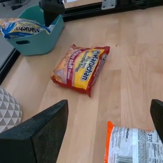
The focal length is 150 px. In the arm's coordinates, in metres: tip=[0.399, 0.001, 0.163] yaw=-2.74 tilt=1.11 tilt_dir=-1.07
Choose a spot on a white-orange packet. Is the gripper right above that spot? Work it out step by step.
White-orange packet: at (137, 145)
Where the gripper would land: (124, 159)
Gap right in the picture ≈ 0.020 m
Gap up in the picture ≈ 0.017 m
Picture right, in the arm's axes = (cos(yaw), sin(yaw)) = (cos(-2.74), sin(-2.74)) = (-0.920, -0.391)
Picture up, in the arm's axes = (-sin(yaw), cos(yaw)) = (0.391, -0.920)
Move = gap right × picture right + gap up × picture up = 0.020 × (-0.920, -0.391) + 0.017 × (0.391, -0.920) = (-0.012, -0.023) m
Goal = tip + move = (0.399, 0.001) + (-0.012, -0.023) = (0.387, -0.022) m
Distance to move = √((-0.012)² + (-0.023)²) = 0.026 m
Lined up (within 0.02 m)? 0.026 ≥ 0.02, so no
